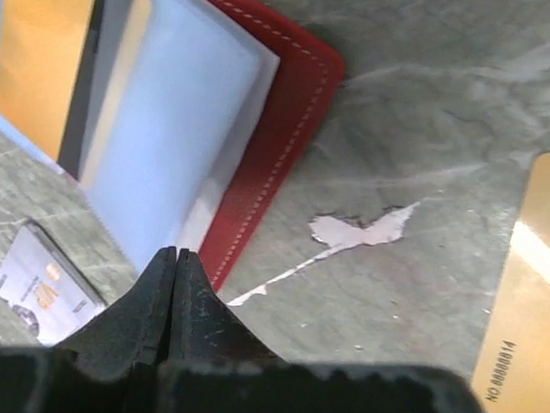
Give me the range from the camera to point (393, 109).
13.2 cm
Depth of the table at pixel (477, 28) from the viewer?
11.5 cm
Would you say point (296, 52) or point (161, 170) is farther from the camera?
Point (161, 170)
Determine the distance from the table at pixel (477, 28) to point (372, 395).
10.1 cm
What is the depth value of point (173, 32)?
13.6 cm
What's the z-distance of point (187, 261) from the camera?
12.9 cm
How much is the distance from point (296, 52) to point (393, 109)?
2.8 cm
From the camera's point of view, is point (416, 283) or point (372, 395) farther away?
Point (416, 283)
